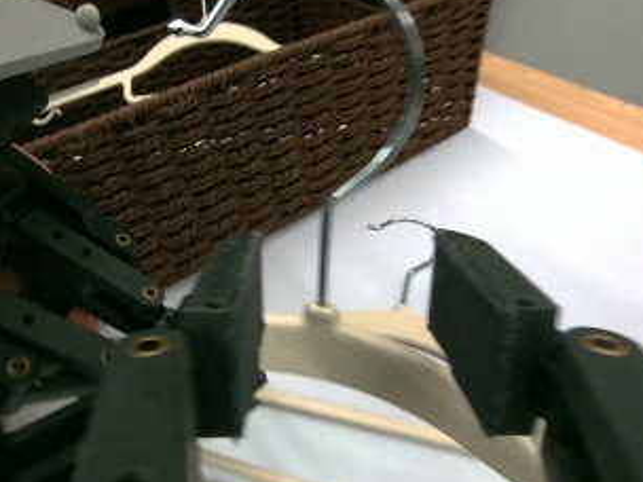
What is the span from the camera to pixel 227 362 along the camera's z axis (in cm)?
7.2

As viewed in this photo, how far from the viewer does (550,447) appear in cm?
7.0

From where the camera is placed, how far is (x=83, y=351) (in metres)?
0.124

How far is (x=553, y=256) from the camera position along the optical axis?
0.291m

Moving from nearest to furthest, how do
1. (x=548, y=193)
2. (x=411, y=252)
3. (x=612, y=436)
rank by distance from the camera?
1. (x=612, y=436)
2. (x=411, y=252)
3. (x=548, y=193)

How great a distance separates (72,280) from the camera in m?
0.145

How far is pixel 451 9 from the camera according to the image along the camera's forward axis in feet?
1.002

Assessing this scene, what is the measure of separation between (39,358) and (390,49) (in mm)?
261

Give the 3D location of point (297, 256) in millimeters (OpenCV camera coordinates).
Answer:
(-17, 11, 310)

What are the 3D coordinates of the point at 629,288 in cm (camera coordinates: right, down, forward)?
(17.8, 2.8, 26.9)

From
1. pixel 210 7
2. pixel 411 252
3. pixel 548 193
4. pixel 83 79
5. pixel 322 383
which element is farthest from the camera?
pixel 210 7

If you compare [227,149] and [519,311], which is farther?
[227,149]

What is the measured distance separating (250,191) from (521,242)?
17.8 cm

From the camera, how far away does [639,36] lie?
1.194 meters

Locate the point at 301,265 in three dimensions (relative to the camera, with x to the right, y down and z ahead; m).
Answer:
(-0.014, 0.016, 0.305)

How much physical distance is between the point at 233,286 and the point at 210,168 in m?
0.199

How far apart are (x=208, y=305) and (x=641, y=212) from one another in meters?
0.333

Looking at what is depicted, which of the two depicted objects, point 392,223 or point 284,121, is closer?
point 284,121

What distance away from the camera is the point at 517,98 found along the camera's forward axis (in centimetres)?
45.5

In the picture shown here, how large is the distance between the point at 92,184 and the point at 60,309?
0.331ft

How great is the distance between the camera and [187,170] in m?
0.256

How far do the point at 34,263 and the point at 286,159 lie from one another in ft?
0.574

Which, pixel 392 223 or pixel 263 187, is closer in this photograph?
pixel 263 187
